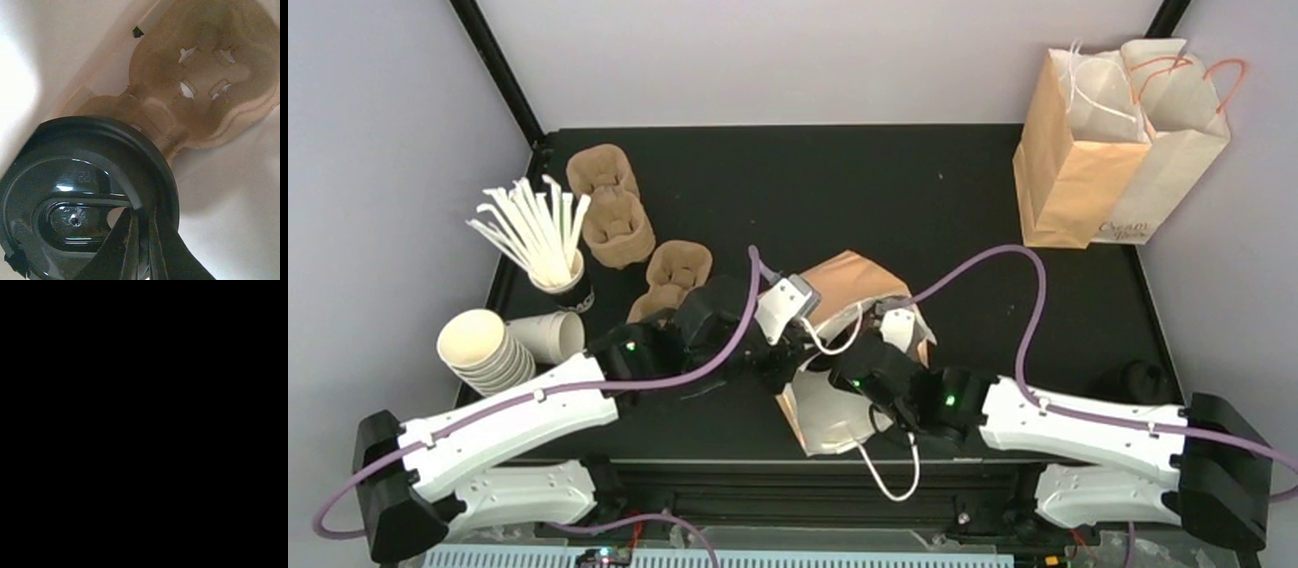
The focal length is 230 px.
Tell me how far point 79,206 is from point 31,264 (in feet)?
0.142

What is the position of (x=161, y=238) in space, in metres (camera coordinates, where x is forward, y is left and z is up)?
(0.067, -0.006, -0.029)

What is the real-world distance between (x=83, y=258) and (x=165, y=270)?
0.066 metres

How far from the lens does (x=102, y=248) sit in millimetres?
61

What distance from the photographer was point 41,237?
0.106m

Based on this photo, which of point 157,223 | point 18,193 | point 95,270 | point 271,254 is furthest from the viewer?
point 271,254

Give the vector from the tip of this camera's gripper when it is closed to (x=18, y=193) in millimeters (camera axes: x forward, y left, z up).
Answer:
(6, 56, 10)

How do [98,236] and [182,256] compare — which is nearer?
[182,256]

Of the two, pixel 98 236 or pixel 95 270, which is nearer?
pixel 95 270

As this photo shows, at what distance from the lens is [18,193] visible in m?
0.102

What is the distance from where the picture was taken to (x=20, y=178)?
0.328ft

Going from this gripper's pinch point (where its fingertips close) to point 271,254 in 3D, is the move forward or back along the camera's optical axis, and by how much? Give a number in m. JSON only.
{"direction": "forward", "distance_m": 0.085}

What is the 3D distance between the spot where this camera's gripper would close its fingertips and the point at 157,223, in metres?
0.020

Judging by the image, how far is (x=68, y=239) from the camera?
106 millimetres

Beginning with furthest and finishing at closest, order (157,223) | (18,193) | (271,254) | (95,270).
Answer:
(271,254) → (18,193) → (157,223) → (95,270)

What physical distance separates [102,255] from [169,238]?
20mm

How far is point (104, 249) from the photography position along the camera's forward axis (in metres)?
0.060

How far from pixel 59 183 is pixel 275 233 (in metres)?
0.175

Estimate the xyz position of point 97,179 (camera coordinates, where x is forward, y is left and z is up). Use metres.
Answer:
(0.097, 0.018, -0.017)

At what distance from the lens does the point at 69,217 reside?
0.103 m

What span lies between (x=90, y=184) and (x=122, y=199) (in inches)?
0.60

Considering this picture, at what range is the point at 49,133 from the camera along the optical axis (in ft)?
0.349

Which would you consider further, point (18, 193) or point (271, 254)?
point (271, 254)

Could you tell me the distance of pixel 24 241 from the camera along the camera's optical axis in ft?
0.353

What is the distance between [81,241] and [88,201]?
0.88 inches

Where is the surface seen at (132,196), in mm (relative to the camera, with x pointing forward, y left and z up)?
(90, 3, -22)
